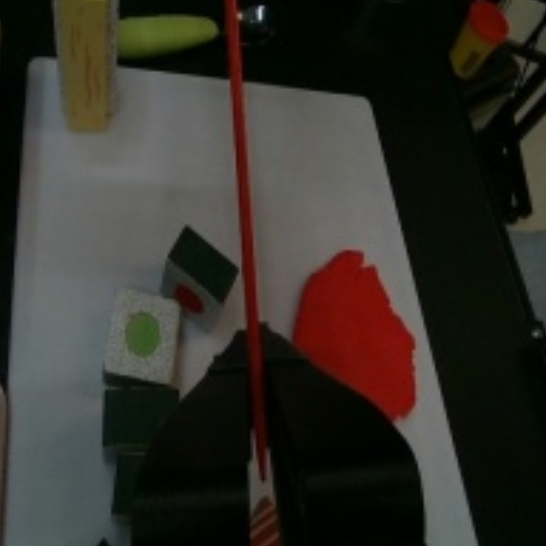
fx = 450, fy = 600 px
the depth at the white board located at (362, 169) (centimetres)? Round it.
37 centimetres

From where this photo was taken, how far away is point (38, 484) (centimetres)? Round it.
22 centimetres

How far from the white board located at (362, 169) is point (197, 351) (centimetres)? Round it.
18 centimetres

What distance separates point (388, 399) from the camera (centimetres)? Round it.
29 centimetres

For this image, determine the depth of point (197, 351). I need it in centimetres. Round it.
27 centimetres

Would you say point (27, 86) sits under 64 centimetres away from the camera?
yes

